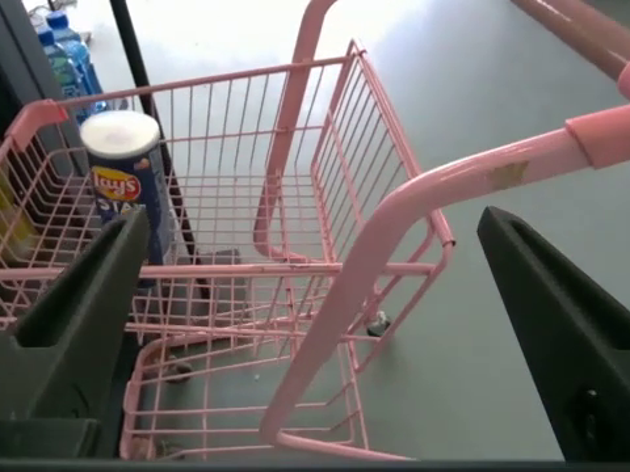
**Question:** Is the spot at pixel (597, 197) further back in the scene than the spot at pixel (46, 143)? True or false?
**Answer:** True

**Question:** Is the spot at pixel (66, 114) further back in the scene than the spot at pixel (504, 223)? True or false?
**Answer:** True

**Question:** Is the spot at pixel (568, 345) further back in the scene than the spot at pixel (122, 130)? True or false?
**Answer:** False

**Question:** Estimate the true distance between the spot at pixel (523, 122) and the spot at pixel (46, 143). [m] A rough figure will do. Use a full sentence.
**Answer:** The straight-line distance between the spot at pixel (523, 122) and the spot at pixel (46, 143) is 1.80 m.

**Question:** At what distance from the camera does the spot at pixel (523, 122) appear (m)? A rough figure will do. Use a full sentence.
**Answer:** From where the picture was taken, the spot at pixel (523, 122) is about 1.85 m away.

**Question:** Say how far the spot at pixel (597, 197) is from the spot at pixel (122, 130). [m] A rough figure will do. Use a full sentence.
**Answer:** The vector from the spot at pixel (597, 197) to the spot at pixel (122, 130) has a length of 1.62 m.

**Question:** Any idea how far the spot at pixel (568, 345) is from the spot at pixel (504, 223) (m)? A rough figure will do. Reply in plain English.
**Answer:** Straight-line distance, the spot at pixel (568, 345) to the spot at pixel (504, 223): 0.04 m.

